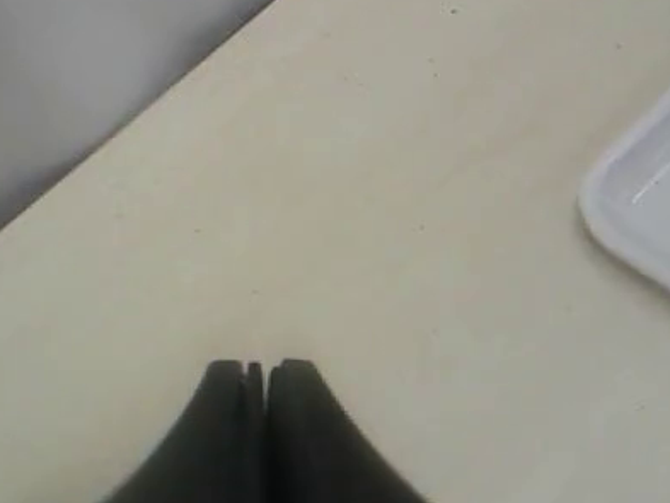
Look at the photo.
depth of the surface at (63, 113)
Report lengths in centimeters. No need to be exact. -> 41 centimeters
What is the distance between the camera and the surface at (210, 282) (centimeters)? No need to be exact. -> 36 centimeters
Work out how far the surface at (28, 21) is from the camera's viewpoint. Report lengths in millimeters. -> 370 millimeters
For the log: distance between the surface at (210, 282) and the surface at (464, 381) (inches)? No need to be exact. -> 5 inches
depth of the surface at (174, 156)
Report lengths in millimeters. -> 404 millimeters
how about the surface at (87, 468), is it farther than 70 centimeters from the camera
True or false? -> false
